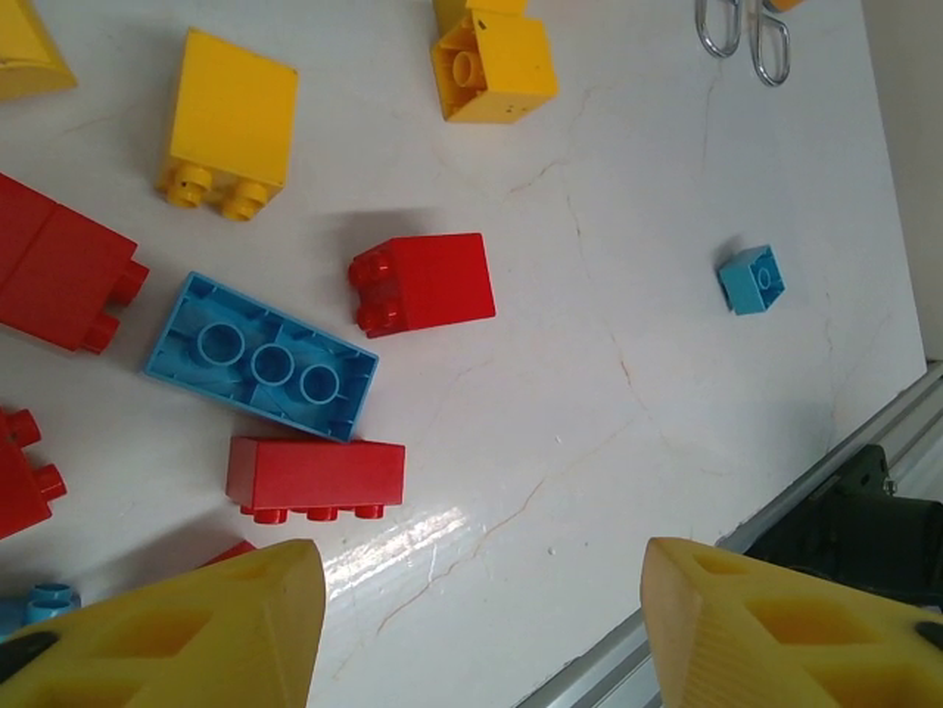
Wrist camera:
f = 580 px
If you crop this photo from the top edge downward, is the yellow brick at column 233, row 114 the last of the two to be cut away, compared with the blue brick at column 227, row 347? no
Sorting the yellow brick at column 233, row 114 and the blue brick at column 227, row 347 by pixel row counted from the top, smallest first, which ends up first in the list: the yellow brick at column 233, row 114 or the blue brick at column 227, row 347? the yellow brick
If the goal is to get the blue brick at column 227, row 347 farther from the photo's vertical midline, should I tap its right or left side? right
